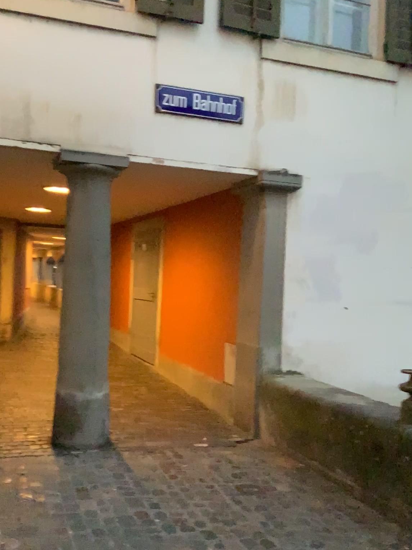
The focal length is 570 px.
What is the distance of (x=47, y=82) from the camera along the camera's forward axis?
4.20 meters

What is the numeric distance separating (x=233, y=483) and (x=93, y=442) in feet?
3.85

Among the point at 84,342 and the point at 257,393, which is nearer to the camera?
the point at 84,342

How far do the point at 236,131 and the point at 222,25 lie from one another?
0.85 metres

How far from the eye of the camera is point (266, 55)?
16.0 feet

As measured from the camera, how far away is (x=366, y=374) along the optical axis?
175 inches

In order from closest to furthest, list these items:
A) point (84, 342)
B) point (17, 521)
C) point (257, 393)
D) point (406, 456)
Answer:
point (17, 521) → point (406, 456) → point (84, 342) → point (257, 393)

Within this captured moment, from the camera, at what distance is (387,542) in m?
3.08

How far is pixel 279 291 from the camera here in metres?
4.96

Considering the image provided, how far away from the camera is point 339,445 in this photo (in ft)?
12.8

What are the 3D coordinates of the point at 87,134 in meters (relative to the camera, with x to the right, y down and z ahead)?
(-0.88, -1.05, 4.29)

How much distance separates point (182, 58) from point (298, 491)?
132 inches

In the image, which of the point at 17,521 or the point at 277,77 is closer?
the point at 17,521

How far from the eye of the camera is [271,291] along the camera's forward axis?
496cm

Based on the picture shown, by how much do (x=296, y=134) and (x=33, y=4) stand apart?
2.28 meters

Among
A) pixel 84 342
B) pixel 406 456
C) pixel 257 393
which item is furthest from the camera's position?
pixel 257 393

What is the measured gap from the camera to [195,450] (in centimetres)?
439

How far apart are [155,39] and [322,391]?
2991mm

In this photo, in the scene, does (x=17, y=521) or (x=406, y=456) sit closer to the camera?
(x=17, y=521)

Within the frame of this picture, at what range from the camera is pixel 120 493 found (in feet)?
11.4

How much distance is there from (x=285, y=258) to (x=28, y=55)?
8.37 feet

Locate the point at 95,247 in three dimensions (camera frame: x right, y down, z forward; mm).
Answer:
(-841, -207, 4373)

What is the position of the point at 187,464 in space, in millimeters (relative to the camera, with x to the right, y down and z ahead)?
(-131, 1368, 4102)
